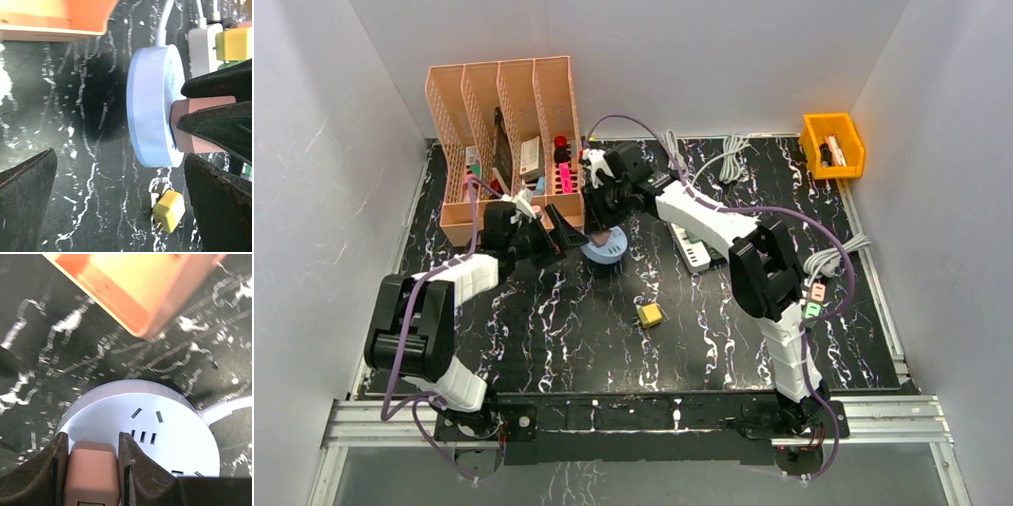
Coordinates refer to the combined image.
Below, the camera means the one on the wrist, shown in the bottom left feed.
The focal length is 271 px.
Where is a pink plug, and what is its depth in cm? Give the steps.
Position in the image: (91, 497)
Edges: (64, 496), (118, 500)
Apparent span = sqrt((118 - 64)^2 + (500 - 496)^2) = 54 px
True span ≈ 2.4 cm
Distance = focal length * true span / apparent span = 271 * 2.4 / 54 = 12.0 cm
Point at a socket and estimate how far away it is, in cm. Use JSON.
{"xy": [168, 434], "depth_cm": 15.5}
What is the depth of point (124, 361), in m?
0.23
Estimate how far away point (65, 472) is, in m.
0.13
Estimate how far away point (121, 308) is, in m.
0.22
